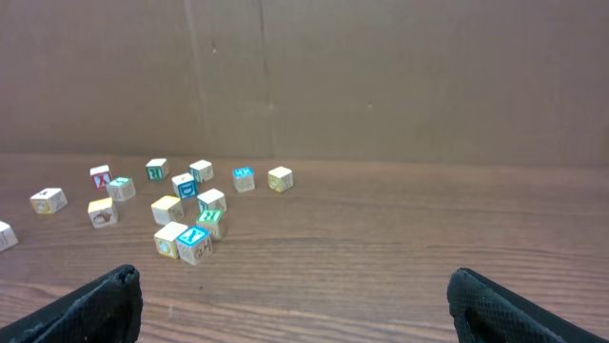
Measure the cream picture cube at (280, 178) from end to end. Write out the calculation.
Real span ≈ 4.2 cm
Edges: (280, 167), (280, 191)
Span in pixels = 191 - 167 = 24 px
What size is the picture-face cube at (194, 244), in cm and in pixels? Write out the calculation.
Real span ≈ 4.3 cm
Edges: (179, 256), (209, 234)
Span in pixels = sqrt((209 - 179)^2 + (256 - 234)^2) = 37 px
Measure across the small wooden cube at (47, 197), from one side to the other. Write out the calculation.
Real span ≈ 4.0 cm
Edges: (43, 189), (54, 212)
Span in pixels = sqrt((54 - 43)^2 + (212 - 189)^2) = 25 px
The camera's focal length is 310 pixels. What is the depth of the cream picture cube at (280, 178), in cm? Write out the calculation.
Depth = focal length * real span / span in pixels = 310 * 4.2 / 24 = 54.2 cm
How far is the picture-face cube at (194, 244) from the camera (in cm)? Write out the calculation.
Depth = focal length * real span / span in pixels = 310 * 4.3 / 37 = 36.0 cm
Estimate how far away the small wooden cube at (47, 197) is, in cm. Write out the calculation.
Depth = focal length * real span / span in pixels = 310 * 4.0 / 25 = 49.6 cm
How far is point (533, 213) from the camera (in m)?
0.44
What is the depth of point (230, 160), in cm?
65.8
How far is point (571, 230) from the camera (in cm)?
40.6
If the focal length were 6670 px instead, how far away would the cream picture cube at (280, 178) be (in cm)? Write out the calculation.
Depth = focal length * real span / span in pixels = 6670 * 4.2 / 24 = 1167.2 cm
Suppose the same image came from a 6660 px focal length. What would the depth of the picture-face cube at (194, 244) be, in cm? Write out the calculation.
Depth = focal length * real span / span in pixels = 6660 * 4.3 / 37 = 774.0 cm
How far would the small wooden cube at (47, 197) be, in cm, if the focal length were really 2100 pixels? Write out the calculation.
Depth = focal length * real span / span in pixels = 2100 * 4.0 / 25 = 336.0 cm
